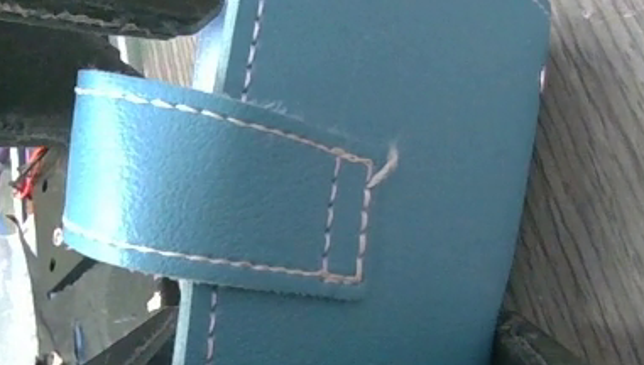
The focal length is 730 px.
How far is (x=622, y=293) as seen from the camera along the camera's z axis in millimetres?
139

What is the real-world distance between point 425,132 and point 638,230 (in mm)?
58

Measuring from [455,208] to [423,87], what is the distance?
20 millimetres

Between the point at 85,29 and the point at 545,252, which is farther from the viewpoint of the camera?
the point at 545,252

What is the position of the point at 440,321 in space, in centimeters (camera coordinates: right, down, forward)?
(1.9, 2.2, 11.3)

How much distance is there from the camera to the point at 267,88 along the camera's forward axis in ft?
0.292

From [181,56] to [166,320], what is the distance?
169 millimetres

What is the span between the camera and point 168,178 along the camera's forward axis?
8.3cm

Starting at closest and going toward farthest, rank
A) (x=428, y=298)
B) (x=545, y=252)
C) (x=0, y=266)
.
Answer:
(x=428, y=298) < (x=545, y=252) < (x=0, y=266)

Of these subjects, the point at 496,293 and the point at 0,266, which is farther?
the point at 0,266

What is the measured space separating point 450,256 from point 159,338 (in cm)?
5.0

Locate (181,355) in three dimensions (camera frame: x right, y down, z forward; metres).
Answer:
(-0.016, 0.020, 0.084)

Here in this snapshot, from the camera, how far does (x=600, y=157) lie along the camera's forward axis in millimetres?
148

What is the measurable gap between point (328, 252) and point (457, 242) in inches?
1.15

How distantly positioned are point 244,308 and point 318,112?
0.086 ft

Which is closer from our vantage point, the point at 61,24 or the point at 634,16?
the point at 61,24

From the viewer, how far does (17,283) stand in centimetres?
36.8

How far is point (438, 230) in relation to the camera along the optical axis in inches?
4.39

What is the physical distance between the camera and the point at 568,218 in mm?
151

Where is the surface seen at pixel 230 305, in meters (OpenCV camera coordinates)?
(-0.011, 0.015, 0.087)

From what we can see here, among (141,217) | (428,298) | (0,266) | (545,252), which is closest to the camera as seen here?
(141,217)

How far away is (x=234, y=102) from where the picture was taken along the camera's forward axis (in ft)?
0.278

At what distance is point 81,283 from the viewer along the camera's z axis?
1.024 ft
